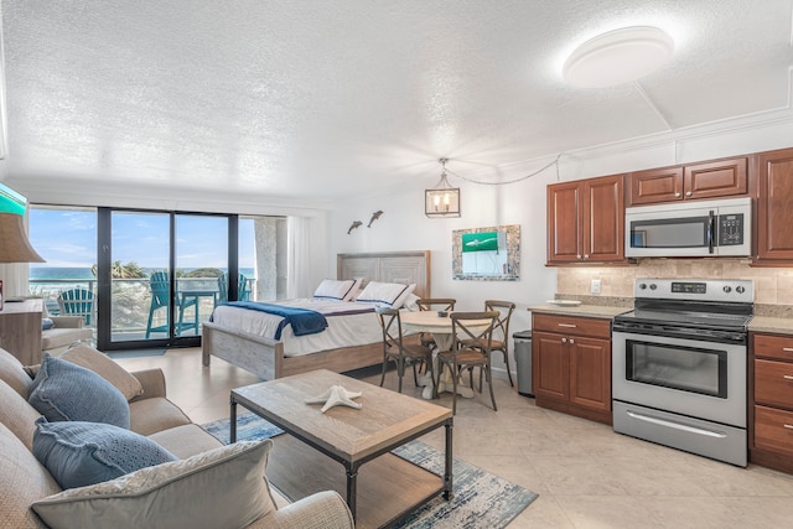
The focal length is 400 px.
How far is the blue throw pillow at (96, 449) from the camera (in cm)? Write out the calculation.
Edges: (32, 447), (176, 459)
Actual span ~ 37.9 cm
Span in pixels = sqrt((176 - 32)**2 + (459 - 447)**2) = 144 px
Depth = focal length * actual span / span in pixels = 400 * 37.9 / 144 = 105.3 cm
